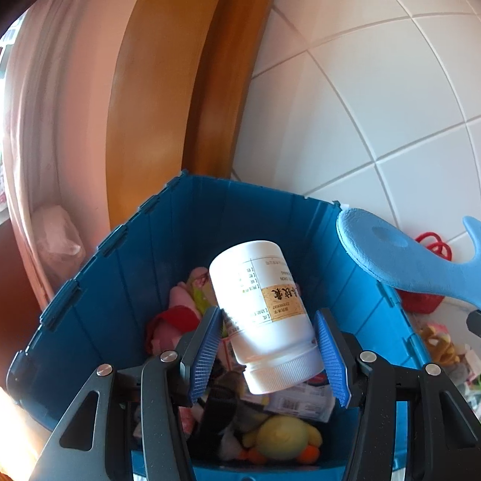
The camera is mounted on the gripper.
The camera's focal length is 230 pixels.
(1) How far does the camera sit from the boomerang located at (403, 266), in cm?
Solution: 10.9 centimeters
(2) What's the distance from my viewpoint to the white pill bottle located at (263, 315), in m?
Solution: 0.105 meters
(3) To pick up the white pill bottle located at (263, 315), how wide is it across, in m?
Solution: 0.039 meters
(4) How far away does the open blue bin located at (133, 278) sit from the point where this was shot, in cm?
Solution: 29.5 centimeters
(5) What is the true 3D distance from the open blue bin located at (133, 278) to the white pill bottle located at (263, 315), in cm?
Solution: 27.4 centimeters
